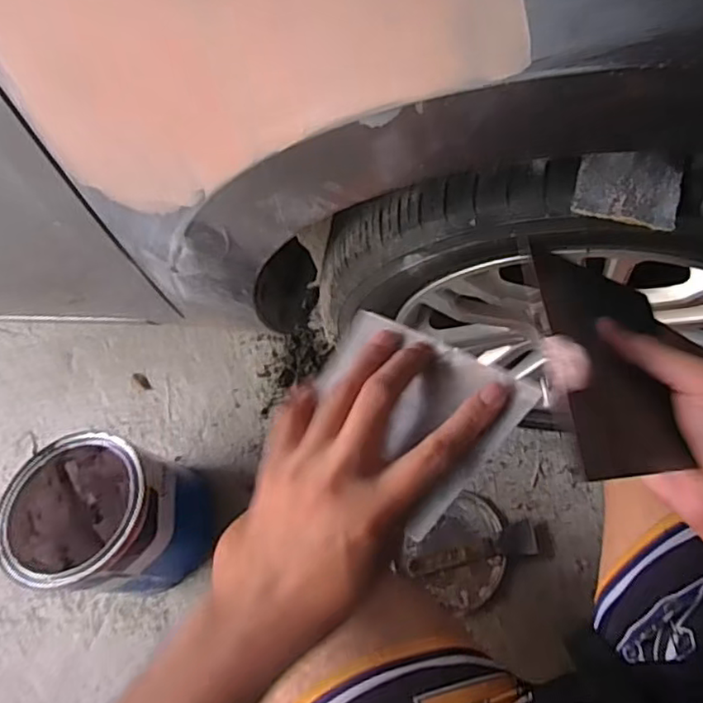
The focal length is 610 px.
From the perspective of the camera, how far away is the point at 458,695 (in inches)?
21.79

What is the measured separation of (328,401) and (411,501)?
0.08 metres

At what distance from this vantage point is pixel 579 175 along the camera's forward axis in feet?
1.32

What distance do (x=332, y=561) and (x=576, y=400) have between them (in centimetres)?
14.1

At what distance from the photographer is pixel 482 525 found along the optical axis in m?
0.89

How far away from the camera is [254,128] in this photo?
0.36 m

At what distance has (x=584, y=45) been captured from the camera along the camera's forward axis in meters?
0.27

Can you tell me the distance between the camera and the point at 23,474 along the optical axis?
842mm

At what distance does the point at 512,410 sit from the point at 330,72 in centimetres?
20.6

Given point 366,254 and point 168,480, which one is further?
point 168,480

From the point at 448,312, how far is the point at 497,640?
45.8 cm

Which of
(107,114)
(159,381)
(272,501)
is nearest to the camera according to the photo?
(272,501)

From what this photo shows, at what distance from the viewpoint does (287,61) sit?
0.32m

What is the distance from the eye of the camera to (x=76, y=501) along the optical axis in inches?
35.32

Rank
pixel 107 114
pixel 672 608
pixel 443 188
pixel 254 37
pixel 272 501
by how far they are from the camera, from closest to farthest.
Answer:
pixel 254 37 < pixel 272 501 < pixel 107 114 < pixel 443 188 < pixel 672 608

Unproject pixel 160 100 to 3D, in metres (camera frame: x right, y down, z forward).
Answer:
(-0.109, -0.151, 0.373)

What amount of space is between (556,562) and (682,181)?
58.2cm

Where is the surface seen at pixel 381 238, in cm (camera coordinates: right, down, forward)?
(2.8, -9.7, 51.3)

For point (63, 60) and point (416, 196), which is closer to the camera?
point (63, 60)

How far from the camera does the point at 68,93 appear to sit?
0.39 meters

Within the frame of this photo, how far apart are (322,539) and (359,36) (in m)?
0.25

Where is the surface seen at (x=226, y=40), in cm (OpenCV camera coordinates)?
(-6.3, -16.4, 31.9)

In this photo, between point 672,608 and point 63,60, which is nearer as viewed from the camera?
point 63,60
